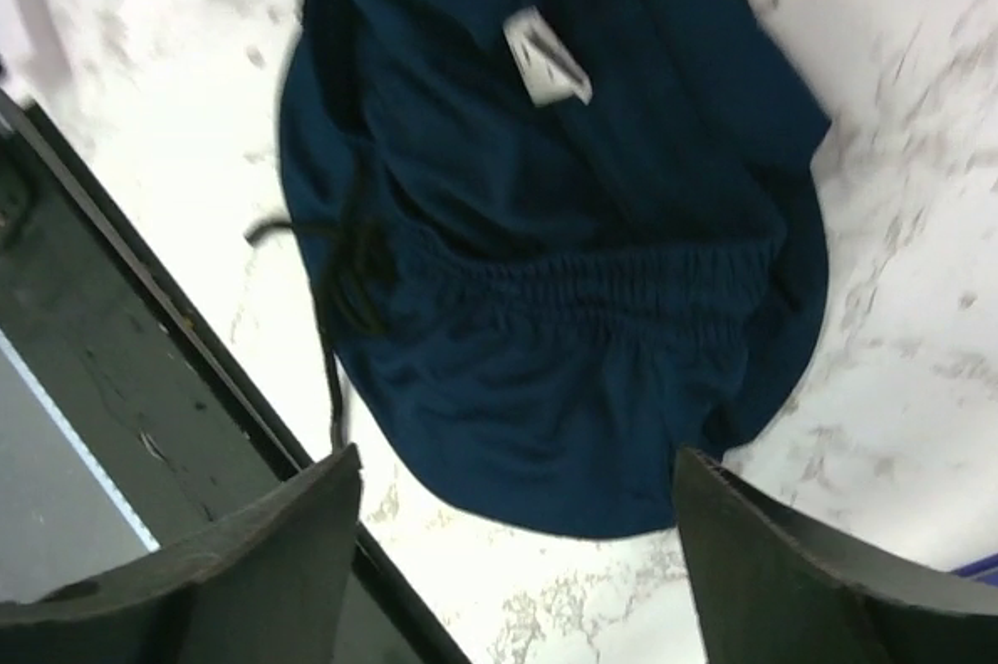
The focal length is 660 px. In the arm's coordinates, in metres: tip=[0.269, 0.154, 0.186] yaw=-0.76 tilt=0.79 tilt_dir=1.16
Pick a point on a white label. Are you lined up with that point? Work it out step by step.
White label: pixel (552, 76)
Spot straight below the gripper: (624, 386)
Offset right in the picture ~ -0.025 m
Offset up in the picture ~ 0.119 m
Picture right, in the arm's axes = (cos(yaw), sin(yaw)) = (cos(-0.76), sin(-0.76)) = (0.725, -0.689)
Picture up, in the arm's axes = (-sin(yaw), cos(yaw)) = (0.689, 0.725)
Move = offset right * picture right + offset up * picture up = -0.025 * (0.725, -0.689) + 0.119 * (0.689, 0.725) = (0.064, 0.103) m
Target = tip + move = (0.269, 0.154) + (0.064, 0.103) = (0.333, 0.257) m
Length of the move = sqrt(0.064**2 + 0.103**2) = 0.121 m
Lined up (within 0.02 m)? 0.121 >= 0.02, so no
